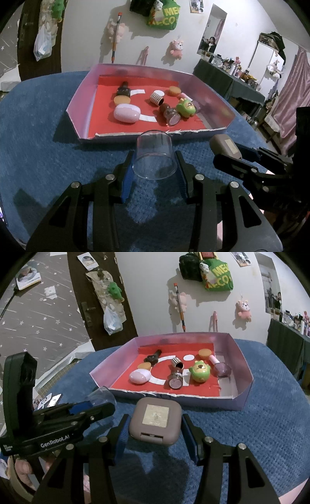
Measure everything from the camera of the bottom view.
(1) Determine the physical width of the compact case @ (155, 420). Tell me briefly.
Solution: 5 centimeters
